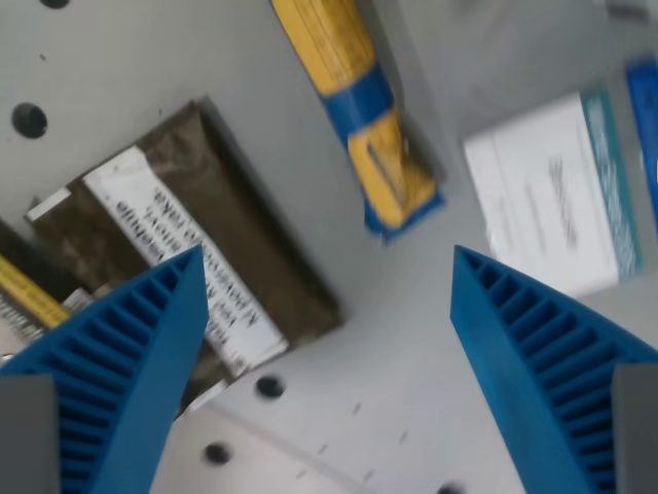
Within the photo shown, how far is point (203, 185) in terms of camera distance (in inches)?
12.73

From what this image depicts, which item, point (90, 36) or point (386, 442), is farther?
point (386, 442)

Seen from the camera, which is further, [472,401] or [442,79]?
[472,401]

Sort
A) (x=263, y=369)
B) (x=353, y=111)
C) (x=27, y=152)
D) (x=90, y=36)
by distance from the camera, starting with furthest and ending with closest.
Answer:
(x=263, y=369) > (x=27, y=152) > (x=90, y=36) > (x=353, y=111)

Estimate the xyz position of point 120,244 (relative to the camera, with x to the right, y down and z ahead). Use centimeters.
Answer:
(-11.4, -0.5, 33.8)

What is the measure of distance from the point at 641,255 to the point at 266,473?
0.858 ft

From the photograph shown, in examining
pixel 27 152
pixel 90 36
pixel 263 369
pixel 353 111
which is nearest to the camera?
pixel 353 111

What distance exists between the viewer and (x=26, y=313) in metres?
0.328

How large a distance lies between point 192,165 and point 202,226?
3.4 centimetres

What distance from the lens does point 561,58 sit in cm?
30.3

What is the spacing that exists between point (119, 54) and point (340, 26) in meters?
0.115

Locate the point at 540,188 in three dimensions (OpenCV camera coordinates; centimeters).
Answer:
(10.9, -3.4, 32.8)

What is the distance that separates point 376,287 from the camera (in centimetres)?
35.3

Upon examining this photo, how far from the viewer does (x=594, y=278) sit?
0.347 meters

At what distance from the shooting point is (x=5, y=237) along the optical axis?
1.054ft

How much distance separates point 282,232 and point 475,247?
0.107 meters

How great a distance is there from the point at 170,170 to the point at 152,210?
0.083 ft

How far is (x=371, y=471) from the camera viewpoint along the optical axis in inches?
15.87

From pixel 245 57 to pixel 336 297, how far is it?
0.456 ft

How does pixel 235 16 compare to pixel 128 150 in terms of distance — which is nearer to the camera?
pixel 235 16

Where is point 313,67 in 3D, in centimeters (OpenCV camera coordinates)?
(-0.9, -8.3, 27.9)

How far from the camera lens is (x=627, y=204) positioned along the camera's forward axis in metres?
0.330

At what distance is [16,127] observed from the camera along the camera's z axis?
0.323m
